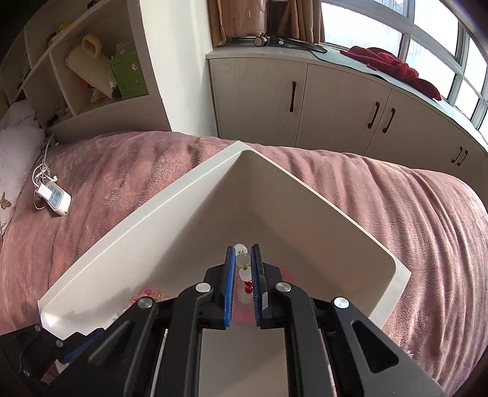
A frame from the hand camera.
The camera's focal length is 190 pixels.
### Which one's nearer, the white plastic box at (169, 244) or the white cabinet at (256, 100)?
the white plastic box

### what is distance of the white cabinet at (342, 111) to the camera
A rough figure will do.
approx. 61 cm

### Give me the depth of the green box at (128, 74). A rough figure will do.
approx. 29 cm

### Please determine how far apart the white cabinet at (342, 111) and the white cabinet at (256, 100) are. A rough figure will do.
approx. 34 cm

